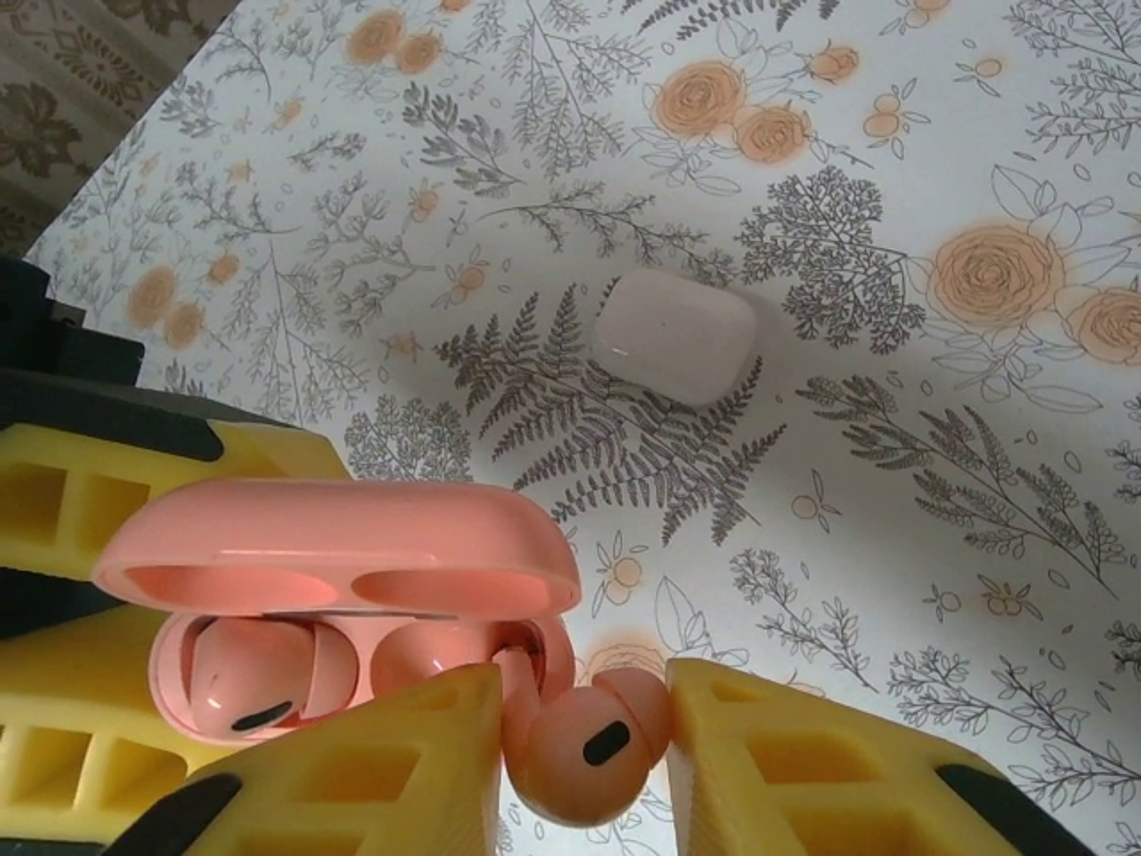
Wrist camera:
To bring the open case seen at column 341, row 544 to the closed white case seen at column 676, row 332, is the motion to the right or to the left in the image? right
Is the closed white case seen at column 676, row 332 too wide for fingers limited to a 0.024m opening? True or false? true
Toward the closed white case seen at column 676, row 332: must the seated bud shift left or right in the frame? right
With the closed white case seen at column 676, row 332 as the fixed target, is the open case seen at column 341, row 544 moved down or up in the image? up
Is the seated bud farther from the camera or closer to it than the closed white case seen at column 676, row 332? closer
